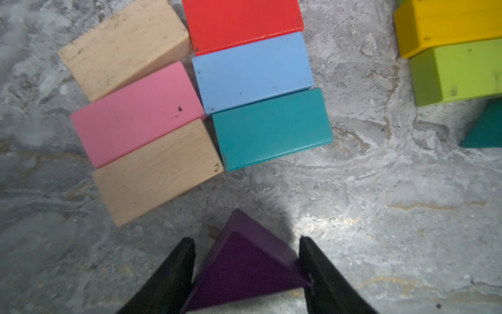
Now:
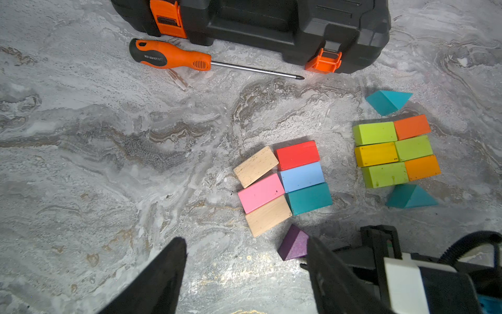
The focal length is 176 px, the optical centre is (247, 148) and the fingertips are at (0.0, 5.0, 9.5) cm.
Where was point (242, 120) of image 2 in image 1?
out of view
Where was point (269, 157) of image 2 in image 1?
[162, 18]
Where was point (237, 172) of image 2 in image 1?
[69, 59]
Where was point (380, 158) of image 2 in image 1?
[467, 26]
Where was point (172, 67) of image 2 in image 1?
out of view
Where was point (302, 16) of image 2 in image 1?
out of view
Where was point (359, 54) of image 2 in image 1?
out of view
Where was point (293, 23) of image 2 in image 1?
out of view
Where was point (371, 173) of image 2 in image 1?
[441, 63]
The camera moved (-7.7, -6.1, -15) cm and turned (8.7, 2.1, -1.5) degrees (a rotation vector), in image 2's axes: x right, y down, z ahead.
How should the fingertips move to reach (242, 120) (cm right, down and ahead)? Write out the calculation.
Match in image 1: out of view, so can't triangulate
Depth ≈ 26.6 cm
Right of the camera ≈ -0.7 cm
Down from the camera ≈ -3.9 cm
From the fingertips = (right, down, depth) - fingertips = (-0.7, -3.9, 26.6) - (0.0, 5.0, 9.5) = (-0.7, -8.9, 17.1) cm
Between the fingers? no
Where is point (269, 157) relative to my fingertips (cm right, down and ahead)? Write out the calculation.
Match in image 1: (162, 18)
Lens distortion: small
With the camera's turn undone = (162, 18) rotated by (-8.7, -2.1, 1.5) degrees = (165, 52)
Shift in y = 52 - 157 = -105 px
Pixels from centre = 52 - 148 = -96 px
Depth = (focal length × move down - pixels from centre × move ahead) / shift = (176 × (-6.1) - (-96) × (-15)) / (-105) = (-1073.6 - 1440) / (-105) = -2513.6 / (-105) = 23.9 cm
Right of the camera ≈ 3.1 cm
Down from the camera ≈ 1.1 cm
From the fingertips = (right, down, depth) - fingertips = (3.1, 1.1, 23.9) - (0.0, 5.0, 9.5) = (3.1, -3.9, 14.4) cm
Between the fingers? no
